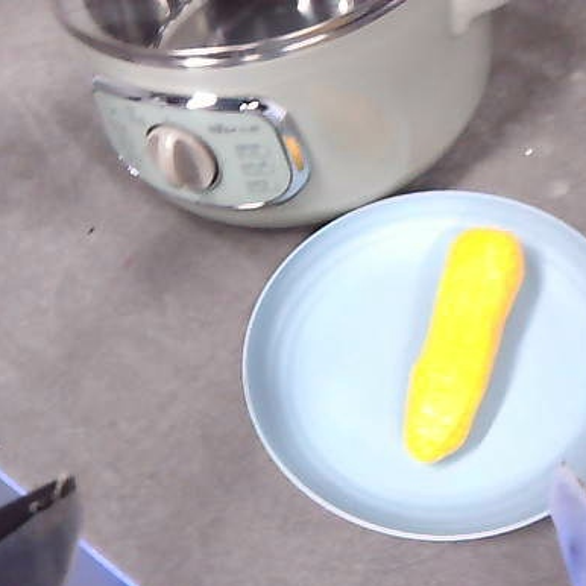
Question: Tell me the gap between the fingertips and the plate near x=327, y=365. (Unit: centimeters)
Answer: 24.1

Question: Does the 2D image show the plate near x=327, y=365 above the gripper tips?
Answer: yes

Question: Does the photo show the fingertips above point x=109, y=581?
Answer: yes

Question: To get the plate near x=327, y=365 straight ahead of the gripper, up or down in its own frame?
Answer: down

